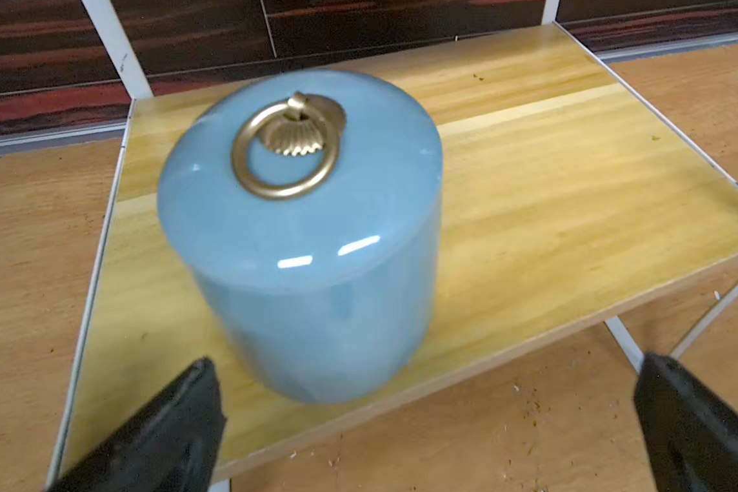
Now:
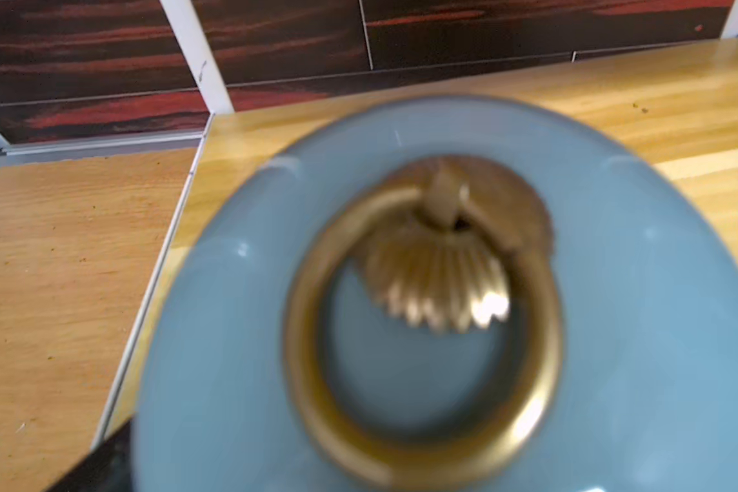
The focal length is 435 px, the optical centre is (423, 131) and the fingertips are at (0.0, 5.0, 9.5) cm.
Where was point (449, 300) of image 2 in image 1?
[297, 145]
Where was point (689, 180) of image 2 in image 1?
[503, 123]
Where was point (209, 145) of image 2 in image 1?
[135, 124]
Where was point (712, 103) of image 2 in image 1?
[527, 71]
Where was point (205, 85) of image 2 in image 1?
[126, 74]
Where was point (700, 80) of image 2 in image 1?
[524, 55]
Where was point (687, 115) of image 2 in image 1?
[508, 80]
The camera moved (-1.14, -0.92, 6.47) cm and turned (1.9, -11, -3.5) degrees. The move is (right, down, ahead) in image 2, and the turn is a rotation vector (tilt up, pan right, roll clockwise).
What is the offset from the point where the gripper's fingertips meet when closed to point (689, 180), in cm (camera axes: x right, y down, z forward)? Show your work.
Same point in image 1: (503, 123)
Lens distortion: small
Corrected for the turn = (503, 123) rotated by (-1.9, 11, 3.5) degrees = (594, 145)
Disparity in x = 594 − 689 = -95 px
Pixels from centre = 594 − 423 = 171 px
Depth = (focal length × move right − pixels from centre × move ahead) / disparity = (435 × (-1.14) − 171 × 6.47) / (-95) = (-495.9 − 1106.37) / (-95) = -1602.27 / (-95) = 16.9 cm
Right of the camera ≈ 10.3 cm
Down from the camera ≈ 1.7 cm
Offset = (right, down, depth) − fingertips = (10.3, 1.7, 16.9) − (0.0, 5.0, 9.5) = (10.3, -3.3, 7.4) cm
Is that point where the fingertips would close? no
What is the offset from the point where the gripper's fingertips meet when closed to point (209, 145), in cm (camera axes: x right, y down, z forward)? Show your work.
Same point in image 1: (135, 124)
Lens distortion: small
Corrected for the turn = (135, 124) rotated by (-1.9, 11, 3.5) degrees = (243, 125)
Disparity in x = 243 − 209 = 34 px
Pixels from centre = 243 − 423 = -180 px
Depth = (focal length × move right − pixels from centre × move ahead) / disparity = (435 × (-1.14) − (-180) × 6.47) / 34 = (-495.9 − (-1164.6)) / 34 = 668.7 / 34 = 19.7 cm
Right of the camera = (x − centre x) × depth / focal length = (209 − 423) × 19.7 / 435 = -9.7 cm
Down from the camera = (y − centre y) × depth / focal length = (145 − 131) × 19.7 / 435 = 0.6 cm
Offset = (right, down, depth) − fingertips = (-9.7, 0.6, 19.7) − (0.0, 5.0, 9.5) = (-9.7, -4.4, 10.2) cm
Is that point where the fingertips would close? no
